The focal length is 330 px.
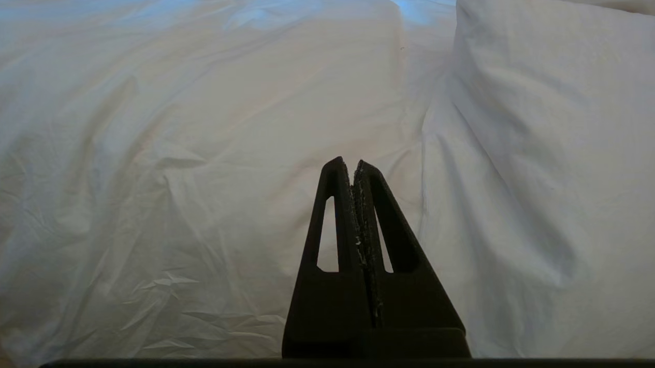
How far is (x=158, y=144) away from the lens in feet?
1.20

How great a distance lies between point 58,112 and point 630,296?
591 millimetres

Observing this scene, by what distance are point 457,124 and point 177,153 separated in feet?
0.98

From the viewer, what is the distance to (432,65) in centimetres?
46.1

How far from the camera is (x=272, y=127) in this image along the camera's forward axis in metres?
0.36

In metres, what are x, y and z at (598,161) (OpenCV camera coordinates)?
(0.210, -0.018, 0.255)

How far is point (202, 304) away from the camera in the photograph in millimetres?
373

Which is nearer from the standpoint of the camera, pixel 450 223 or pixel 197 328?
pixel 450 223

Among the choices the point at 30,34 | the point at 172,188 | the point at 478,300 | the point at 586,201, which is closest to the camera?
the point at 586,201

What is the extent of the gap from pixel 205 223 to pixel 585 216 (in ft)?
1.09

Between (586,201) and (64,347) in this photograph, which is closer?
(586,201)

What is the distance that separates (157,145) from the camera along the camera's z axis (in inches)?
14.33

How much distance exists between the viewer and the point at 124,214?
37.5 centimetres

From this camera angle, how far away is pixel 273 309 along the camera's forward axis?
0.34m

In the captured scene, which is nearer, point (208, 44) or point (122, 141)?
point (122, 141)

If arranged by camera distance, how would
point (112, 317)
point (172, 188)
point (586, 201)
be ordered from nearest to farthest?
point (586, 201) < point (172, 188) < point (112, 317)

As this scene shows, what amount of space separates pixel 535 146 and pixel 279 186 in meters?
0.23

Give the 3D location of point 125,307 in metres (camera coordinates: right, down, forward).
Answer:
(-0.247, 0.150, 0.405)

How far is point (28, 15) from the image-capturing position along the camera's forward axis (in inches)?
20.26

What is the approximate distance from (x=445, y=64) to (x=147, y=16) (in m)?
0.50

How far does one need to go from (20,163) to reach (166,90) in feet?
0.63

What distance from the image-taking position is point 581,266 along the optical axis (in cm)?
24.1

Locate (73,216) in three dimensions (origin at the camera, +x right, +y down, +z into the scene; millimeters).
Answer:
(-300, 38, 392)
